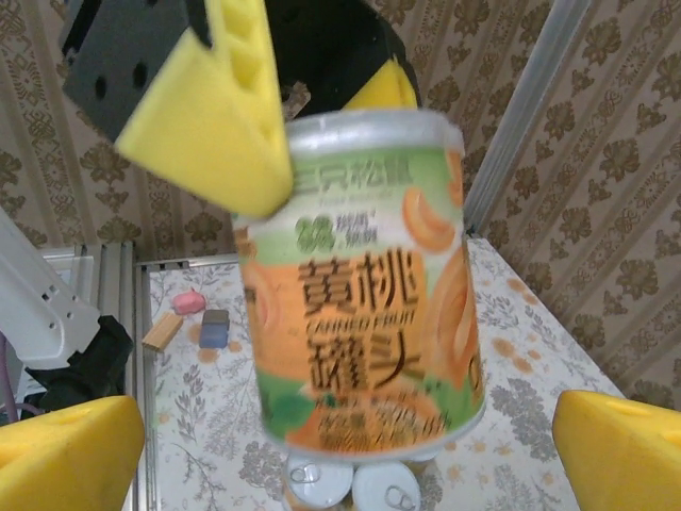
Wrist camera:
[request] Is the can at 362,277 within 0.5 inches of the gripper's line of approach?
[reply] nope
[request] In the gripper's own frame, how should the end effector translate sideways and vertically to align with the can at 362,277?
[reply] right: 0.1 inches / up: 1.0 inches
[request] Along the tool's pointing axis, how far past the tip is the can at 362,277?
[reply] roughly 0.8 inches
